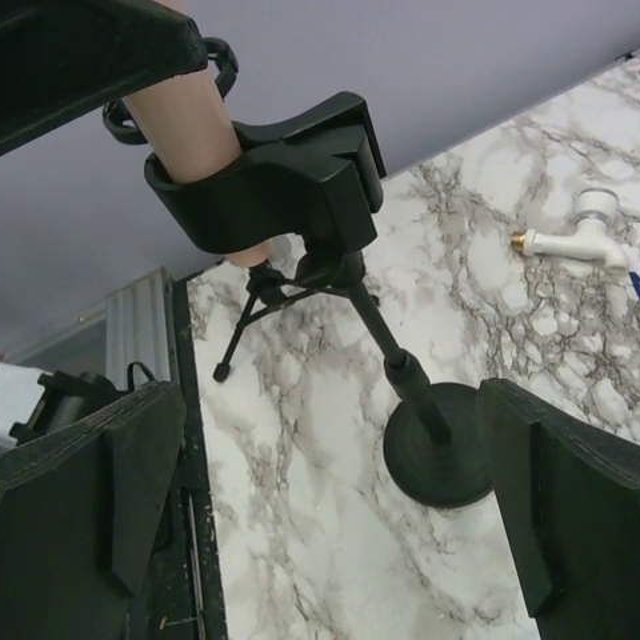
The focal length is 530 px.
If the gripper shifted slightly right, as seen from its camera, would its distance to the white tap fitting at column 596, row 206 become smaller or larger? Smaller
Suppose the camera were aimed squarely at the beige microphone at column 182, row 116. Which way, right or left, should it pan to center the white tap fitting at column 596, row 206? Right
